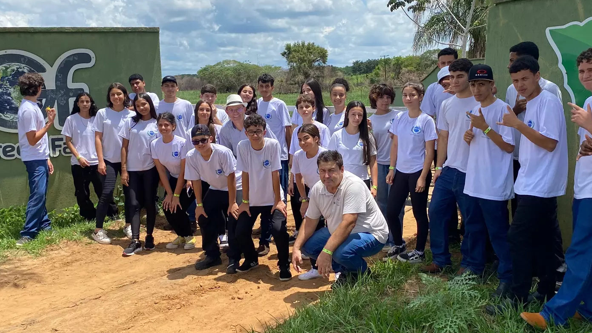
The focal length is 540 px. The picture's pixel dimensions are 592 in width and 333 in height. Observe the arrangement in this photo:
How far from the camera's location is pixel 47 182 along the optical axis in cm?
678

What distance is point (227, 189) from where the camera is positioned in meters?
5.58

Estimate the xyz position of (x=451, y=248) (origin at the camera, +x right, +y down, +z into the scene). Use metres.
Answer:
(1.57, 0.83, 5.44)

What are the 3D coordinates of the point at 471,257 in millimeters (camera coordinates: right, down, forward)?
(1440, 748, 4416)

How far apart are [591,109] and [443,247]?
1723 mm

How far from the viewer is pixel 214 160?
17.8ft

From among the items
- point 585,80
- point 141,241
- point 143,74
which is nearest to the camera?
point 585,80

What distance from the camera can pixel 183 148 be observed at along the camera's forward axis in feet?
20.4

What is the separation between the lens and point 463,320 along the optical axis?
350 cm

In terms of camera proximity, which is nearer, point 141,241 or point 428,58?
point 141,241

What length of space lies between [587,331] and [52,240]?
19.0 ft

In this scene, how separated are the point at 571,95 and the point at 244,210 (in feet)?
10.4

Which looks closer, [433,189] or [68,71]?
[433,189]

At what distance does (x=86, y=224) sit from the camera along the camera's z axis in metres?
7.20

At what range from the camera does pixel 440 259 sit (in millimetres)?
4703

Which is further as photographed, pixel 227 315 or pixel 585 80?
pixel 227 315

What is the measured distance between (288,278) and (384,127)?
5.83ft

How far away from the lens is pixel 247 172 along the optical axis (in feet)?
17.3

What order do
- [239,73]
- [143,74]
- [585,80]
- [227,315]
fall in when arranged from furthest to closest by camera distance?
[239,73], [143,74], [227,315], [585,80]

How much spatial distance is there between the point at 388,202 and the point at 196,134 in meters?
1.98

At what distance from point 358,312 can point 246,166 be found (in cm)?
196

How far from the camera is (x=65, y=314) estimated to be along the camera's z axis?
15.8 ft

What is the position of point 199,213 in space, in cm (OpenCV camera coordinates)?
(-98, 48, 558)
